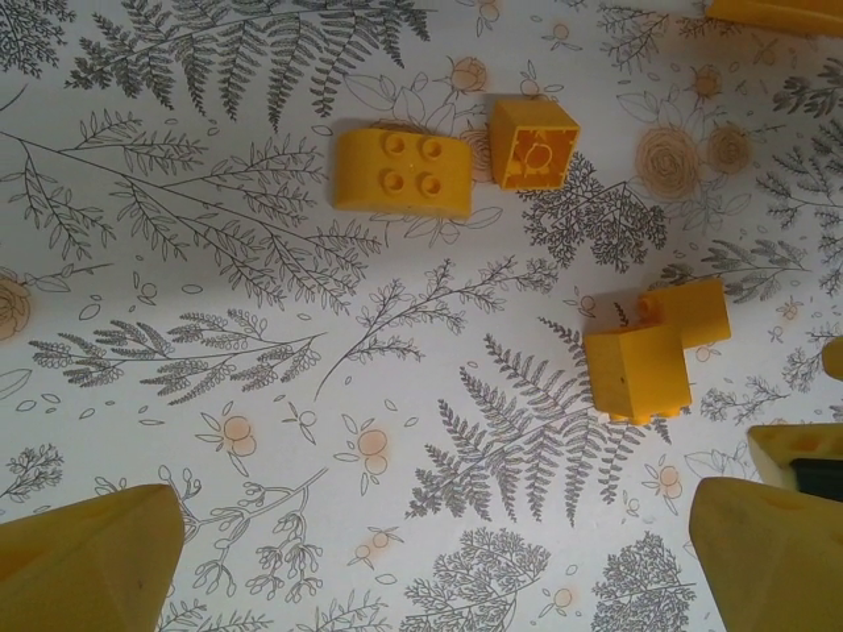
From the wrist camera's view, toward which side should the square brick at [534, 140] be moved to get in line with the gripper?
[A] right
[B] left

B

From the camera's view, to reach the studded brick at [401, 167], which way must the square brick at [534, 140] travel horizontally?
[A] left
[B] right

A

